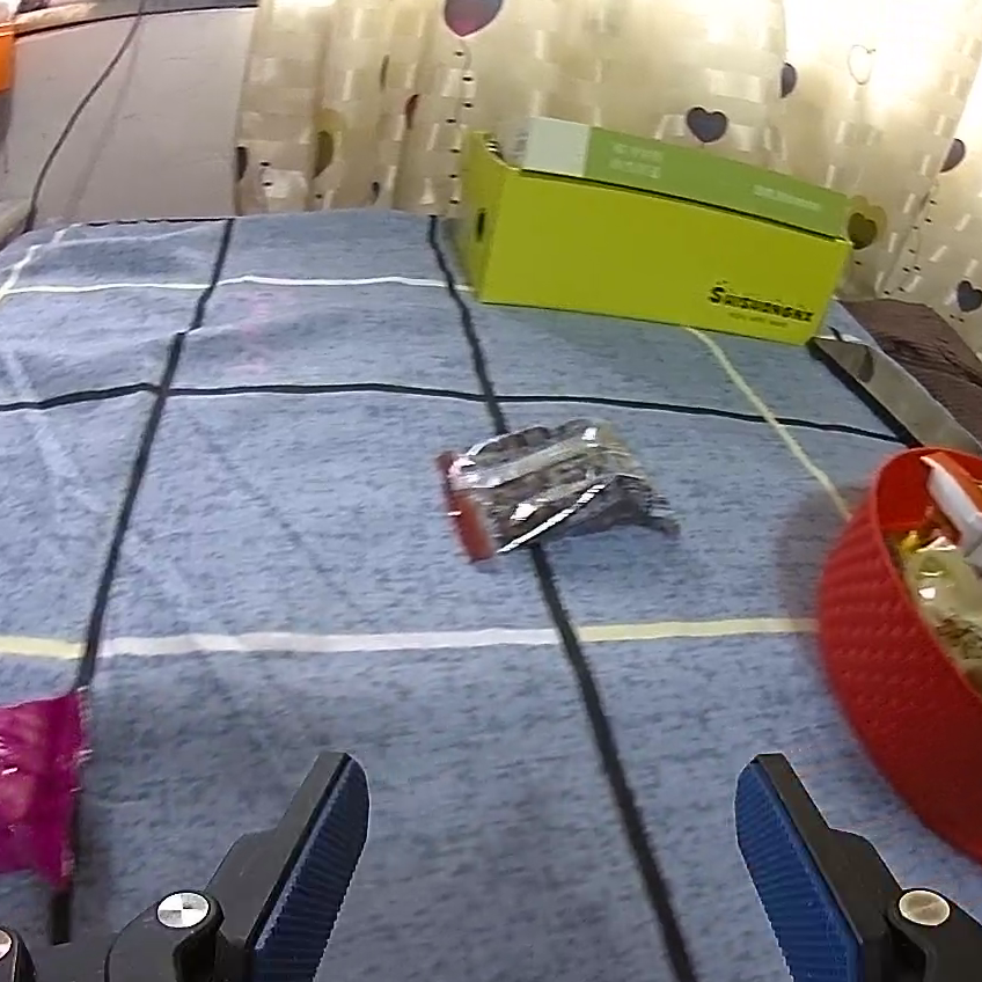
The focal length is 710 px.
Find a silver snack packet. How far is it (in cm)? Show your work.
Position in the image: (551, 495)
Opposite edges: (444, 504), (645, 471)
Apparent size = √((645 − 444)² + (504 − 471)²) = 204 px
Actual size ≈ 8.3 cm
Distance = focal length × actual size / apparent size = 710 × 8.3 / 204 = 28.9 cm
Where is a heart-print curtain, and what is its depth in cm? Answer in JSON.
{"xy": [783, 41], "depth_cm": 57.9}
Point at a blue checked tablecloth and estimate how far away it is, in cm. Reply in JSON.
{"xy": [320, 527], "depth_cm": 26.0}
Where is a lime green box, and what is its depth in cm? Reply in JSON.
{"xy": [644, 255], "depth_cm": 43.9}
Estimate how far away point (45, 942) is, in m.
0.132
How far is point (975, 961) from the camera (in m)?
0.062
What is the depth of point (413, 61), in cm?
55.0
